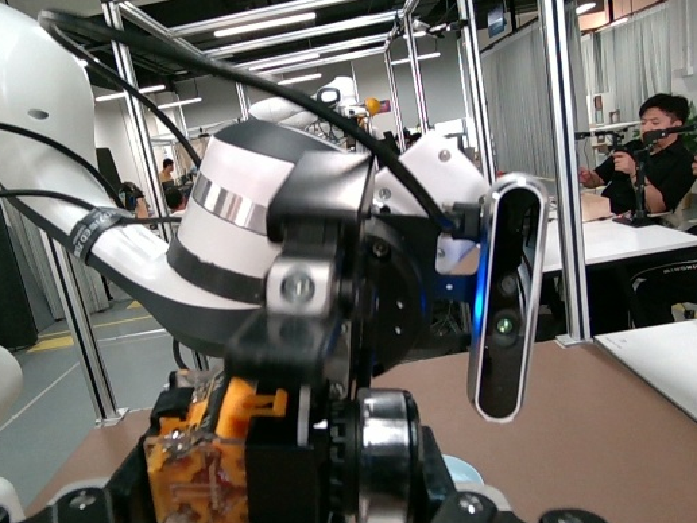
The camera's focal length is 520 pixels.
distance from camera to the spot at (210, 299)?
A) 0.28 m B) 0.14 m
A
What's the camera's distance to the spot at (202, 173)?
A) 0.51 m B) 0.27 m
B
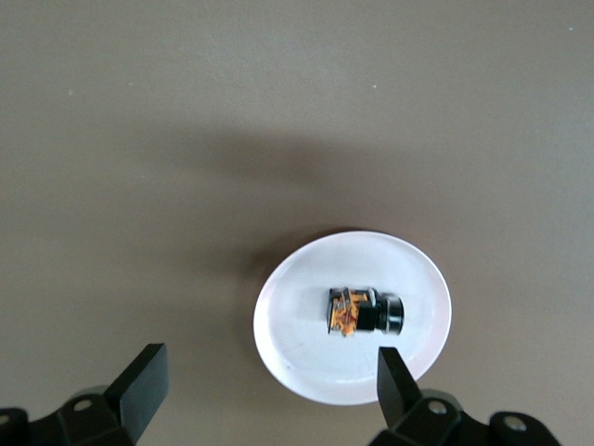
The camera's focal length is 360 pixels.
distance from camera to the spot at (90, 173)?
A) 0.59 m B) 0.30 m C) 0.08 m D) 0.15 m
B
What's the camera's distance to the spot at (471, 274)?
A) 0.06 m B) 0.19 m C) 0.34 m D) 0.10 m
C
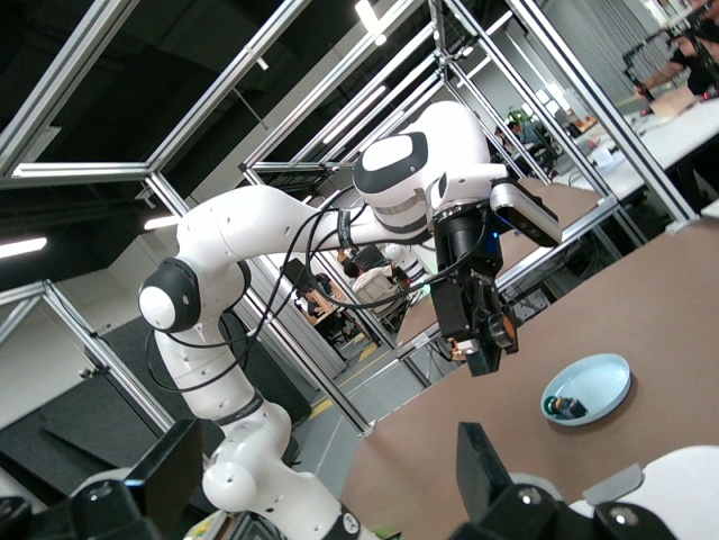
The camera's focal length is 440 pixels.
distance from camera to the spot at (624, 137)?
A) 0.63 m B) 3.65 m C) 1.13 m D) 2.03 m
C
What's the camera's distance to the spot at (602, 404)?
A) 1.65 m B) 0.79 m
B
